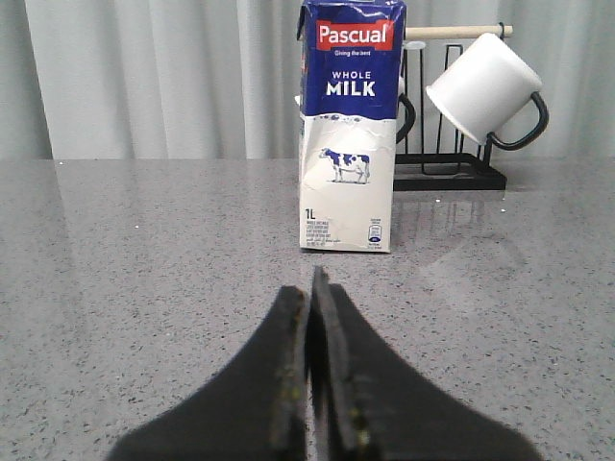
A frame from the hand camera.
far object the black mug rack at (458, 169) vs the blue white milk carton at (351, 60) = the black mug rack
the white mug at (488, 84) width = 12 cm
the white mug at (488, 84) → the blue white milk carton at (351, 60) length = 22 cm
